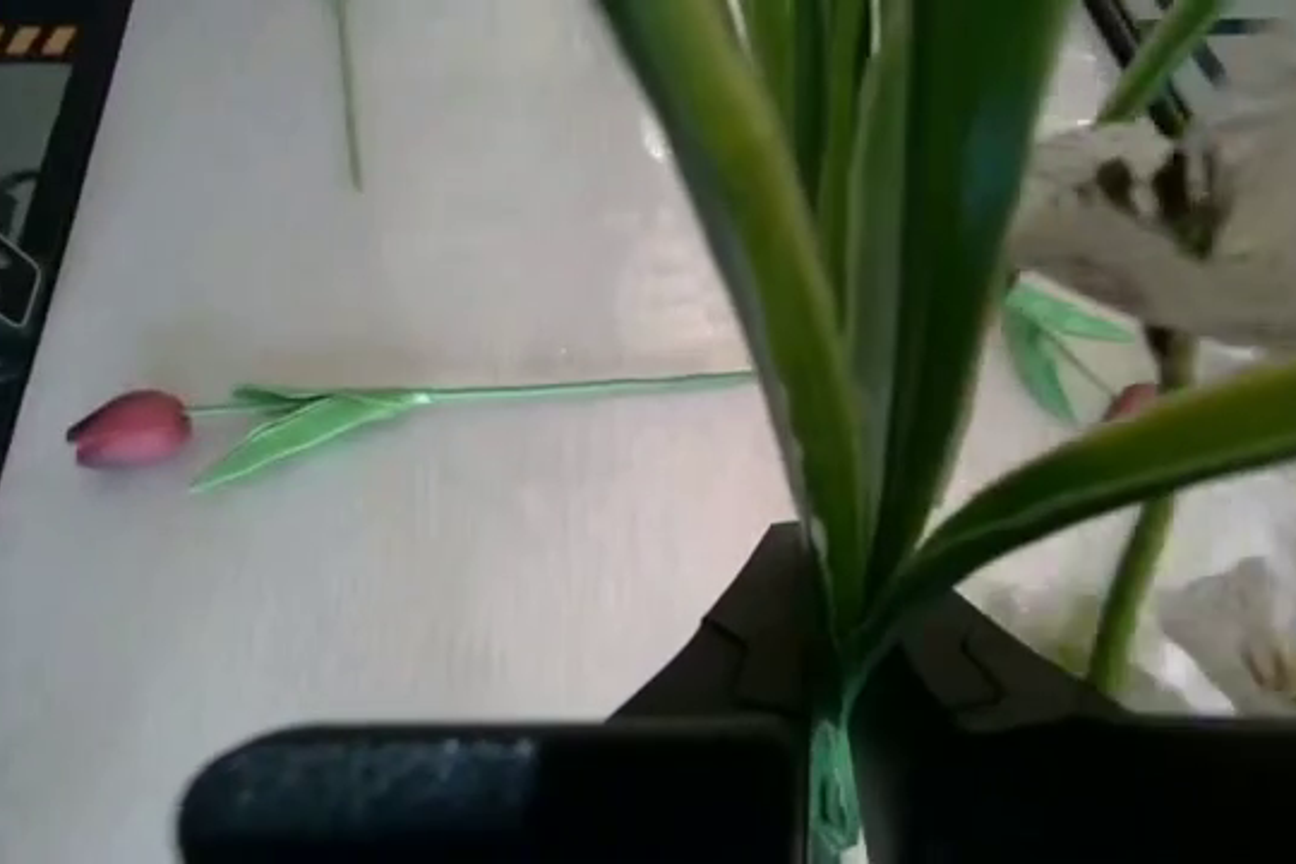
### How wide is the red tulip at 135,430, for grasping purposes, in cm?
3.2

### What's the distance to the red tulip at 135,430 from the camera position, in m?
0.362

